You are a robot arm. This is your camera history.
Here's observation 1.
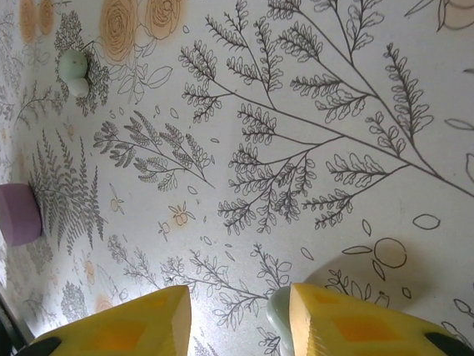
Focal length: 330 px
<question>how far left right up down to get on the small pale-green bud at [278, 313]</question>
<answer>0.5 inches to the right and 0.8 inches down.</answer>
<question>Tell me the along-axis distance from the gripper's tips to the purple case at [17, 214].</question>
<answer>~6.8 inches.</answer>
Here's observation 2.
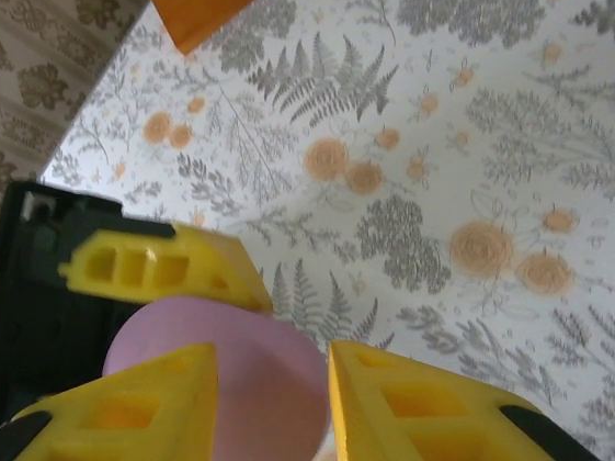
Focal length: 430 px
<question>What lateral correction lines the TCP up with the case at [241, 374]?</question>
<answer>0.3 inches to the left.</answer>
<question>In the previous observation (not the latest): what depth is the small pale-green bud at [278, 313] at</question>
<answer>~4.5 inches.</answer>
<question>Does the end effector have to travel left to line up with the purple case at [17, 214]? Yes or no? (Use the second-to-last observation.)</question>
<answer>Yes.</answer>
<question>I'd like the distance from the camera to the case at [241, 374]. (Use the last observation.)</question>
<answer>~4.1 inches.</answer>
